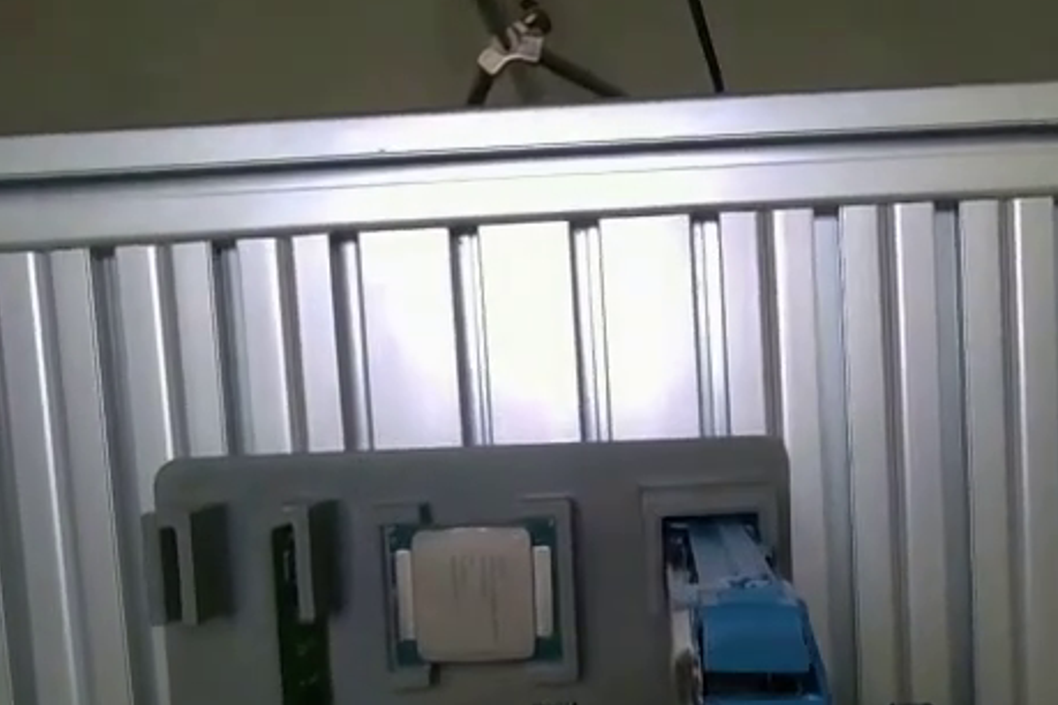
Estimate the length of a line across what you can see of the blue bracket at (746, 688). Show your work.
Physical span: about 2.0 cm
Edges: (703, 695), (824, 678)
Span in the image = sqrt((824 - 703)^2 + (695 - 678)^2) = 122 px
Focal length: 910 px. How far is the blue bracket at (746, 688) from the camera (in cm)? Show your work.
Depth = focal length * physical span / span in the image = 910 * 2.0 / 122 = 14.9 cm
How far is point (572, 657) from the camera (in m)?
0.28
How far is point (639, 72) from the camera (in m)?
0.98
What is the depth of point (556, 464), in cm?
28.4
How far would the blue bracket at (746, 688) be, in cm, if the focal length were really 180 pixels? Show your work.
Depth = focal length * physical span / span in the image = 180 * 2.0 / 122 = 3.0 cm
